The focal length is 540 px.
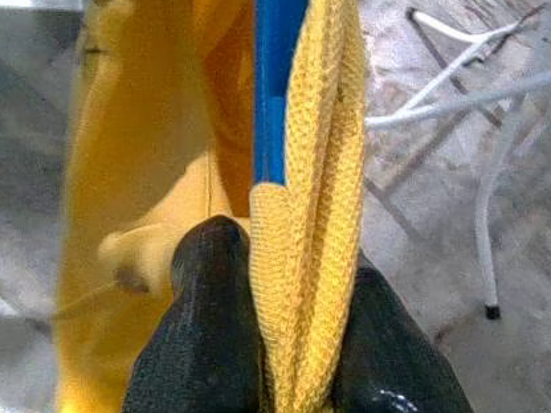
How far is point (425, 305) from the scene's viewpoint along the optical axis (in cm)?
97.7

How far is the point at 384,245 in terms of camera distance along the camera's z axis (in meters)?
1.01

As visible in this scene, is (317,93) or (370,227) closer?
(317,93)

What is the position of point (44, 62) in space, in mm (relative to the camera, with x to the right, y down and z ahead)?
(-424, -263, 963)

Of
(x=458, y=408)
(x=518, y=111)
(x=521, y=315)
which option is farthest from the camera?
(x=521, y=315)

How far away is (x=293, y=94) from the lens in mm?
65

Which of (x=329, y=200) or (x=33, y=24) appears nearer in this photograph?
(x=329, y=200)

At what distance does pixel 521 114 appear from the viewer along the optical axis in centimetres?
85.8

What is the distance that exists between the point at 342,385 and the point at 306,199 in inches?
0.84

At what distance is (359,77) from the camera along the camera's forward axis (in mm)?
67

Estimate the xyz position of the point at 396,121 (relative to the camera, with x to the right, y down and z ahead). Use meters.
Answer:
(0.208, -0.147, 0.950)

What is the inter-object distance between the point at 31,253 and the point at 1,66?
363 millimetres

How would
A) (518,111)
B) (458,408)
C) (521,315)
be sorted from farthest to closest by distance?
1. (521,315)
2. (518,111)
3. (458,408)

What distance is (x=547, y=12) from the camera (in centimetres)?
79.6

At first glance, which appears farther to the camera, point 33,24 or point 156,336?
point 33,24

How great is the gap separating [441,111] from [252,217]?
88.0cm

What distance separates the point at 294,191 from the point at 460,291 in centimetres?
102.1

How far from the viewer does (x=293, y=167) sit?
64 mm

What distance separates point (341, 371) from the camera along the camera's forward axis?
6.0 cm

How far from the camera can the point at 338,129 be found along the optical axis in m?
0.07

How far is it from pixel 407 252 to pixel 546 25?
16.81 inches

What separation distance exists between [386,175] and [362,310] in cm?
104.2

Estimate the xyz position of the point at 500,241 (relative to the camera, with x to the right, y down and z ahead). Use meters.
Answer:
(0.444, 0.071, 1.094)
